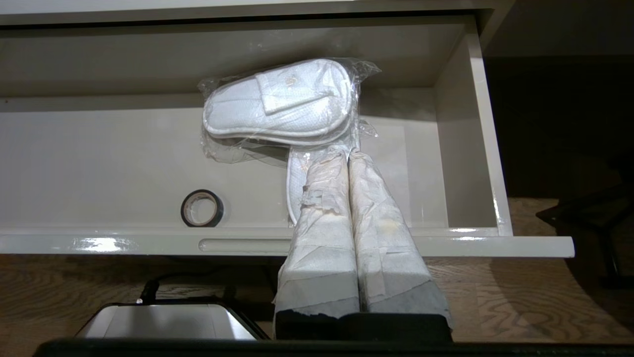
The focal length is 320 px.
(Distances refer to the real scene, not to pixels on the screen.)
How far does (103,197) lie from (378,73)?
0.47 m

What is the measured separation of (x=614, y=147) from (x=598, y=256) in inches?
12.29

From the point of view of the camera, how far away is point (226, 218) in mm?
476

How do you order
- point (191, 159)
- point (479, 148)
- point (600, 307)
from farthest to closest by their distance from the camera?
1. point (600, 307)
2. point (191, 159)
3. point (479, 148)

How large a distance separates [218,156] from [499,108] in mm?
823

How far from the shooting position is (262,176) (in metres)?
0.49

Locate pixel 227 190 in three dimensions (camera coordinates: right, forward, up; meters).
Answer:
(-0.136, 0.485, -0.015)

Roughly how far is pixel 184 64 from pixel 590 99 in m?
1.08

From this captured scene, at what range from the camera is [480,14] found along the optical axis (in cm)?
39.5

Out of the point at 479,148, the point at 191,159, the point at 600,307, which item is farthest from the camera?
the point at 600,307

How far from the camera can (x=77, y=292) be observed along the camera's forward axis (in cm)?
84.9

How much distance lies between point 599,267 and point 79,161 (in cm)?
118.2

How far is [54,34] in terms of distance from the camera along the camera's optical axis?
0.46 m

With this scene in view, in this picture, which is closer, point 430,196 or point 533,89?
point 430,196

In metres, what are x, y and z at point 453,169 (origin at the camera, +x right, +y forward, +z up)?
(0.186, 0.432, 0.015)

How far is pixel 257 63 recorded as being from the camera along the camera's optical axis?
19.23 inches

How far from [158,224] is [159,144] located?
0.13 m

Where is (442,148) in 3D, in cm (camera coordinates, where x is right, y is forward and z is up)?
(18.6, 47.2, 4.8)

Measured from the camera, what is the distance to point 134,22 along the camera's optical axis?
44.3 centimetres

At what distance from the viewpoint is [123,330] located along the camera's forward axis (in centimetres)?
57.6

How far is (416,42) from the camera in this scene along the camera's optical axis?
0.44 meters

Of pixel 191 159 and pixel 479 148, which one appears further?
pixel 191 159
